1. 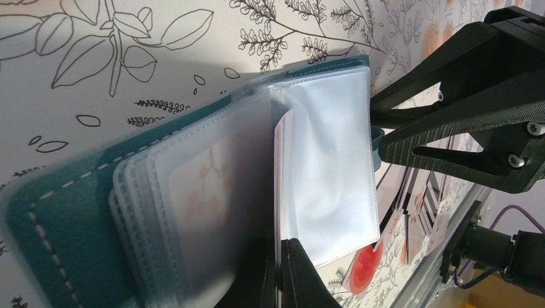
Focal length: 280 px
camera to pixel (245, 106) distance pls 9.4 cm
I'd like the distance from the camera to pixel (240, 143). 9.2 cm
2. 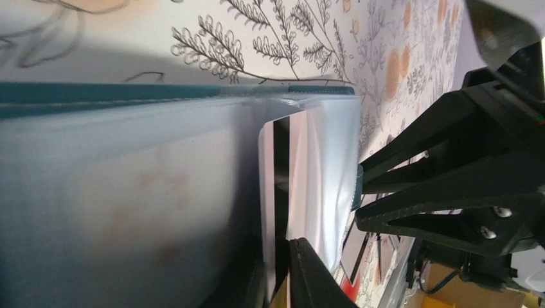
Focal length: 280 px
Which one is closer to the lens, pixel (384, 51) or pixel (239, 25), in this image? pixel (239, 25)
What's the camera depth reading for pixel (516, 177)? 11.4 cm
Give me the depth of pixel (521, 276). 40.0 cm
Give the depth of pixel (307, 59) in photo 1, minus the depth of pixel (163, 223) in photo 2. 5.7 cm
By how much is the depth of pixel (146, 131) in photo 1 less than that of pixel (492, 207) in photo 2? 4.8 cm
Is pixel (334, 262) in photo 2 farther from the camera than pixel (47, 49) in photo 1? yes
